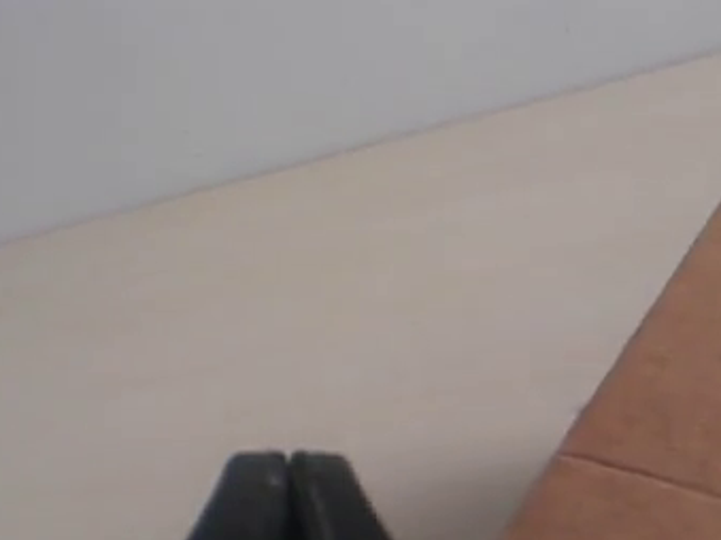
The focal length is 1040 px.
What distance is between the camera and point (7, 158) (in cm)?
64.3

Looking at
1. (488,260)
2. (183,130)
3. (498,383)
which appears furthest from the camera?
(183,130)

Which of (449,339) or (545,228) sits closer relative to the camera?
(449,339)

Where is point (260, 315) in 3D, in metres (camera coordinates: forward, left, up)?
(0.535, 0.051, -0.024)

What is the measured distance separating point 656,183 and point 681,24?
0.163 metres

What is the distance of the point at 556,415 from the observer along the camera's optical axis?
429mm

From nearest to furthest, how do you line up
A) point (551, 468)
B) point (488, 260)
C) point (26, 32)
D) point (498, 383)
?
1. point (551, 468)
2. point (498, 383)
3. point (488, 260)
4. point (26, 32)

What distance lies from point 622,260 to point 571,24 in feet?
0.703

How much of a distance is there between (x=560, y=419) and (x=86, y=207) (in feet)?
1.214

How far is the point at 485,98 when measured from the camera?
2.242ft

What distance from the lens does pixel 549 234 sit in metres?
0.547

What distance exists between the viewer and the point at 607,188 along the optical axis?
575mm

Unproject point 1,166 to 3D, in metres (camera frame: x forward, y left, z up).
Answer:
(0.646, 0.226, 0.065)

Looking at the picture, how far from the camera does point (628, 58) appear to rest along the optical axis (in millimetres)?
686

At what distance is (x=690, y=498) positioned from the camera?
0.737 feet

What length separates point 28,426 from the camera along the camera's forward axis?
49.3 cm

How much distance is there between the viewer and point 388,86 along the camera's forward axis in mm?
665

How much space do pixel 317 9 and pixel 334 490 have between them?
0.556 metres

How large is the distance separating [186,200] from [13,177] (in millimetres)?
110

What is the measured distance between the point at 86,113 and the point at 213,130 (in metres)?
0.080

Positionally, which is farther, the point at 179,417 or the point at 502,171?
the point at 502,171

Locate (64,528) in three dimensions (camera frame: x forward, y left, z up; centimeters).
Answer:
(42.7, 12.2, -10.6)
